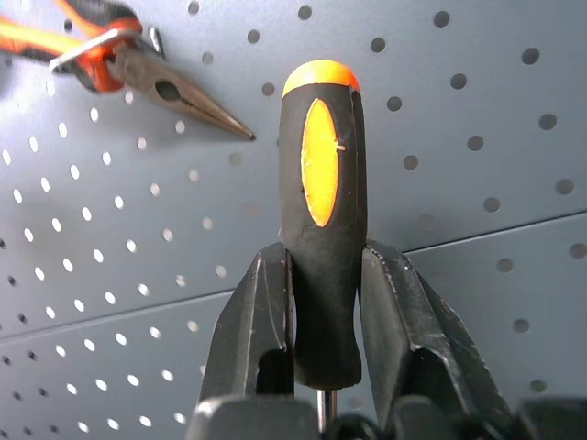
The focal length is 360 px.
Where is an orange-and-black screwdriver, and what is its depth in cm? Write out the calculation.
Position in the image: (319, 210)
Edge pixels: (284, 245), (364, 244)
Size in the image = sqrt((364 - 284)^2 + (245 - 244)^2) = 80 px
Physical size ≈ 2.0 cm
Depth = focal length * physical size / size in the image = 360 * 2.0 / 80 = 9.0 cm
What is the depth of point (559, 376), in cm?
15.6
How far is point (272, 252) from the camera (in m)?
0.089
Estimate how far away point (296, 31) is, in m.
0.165
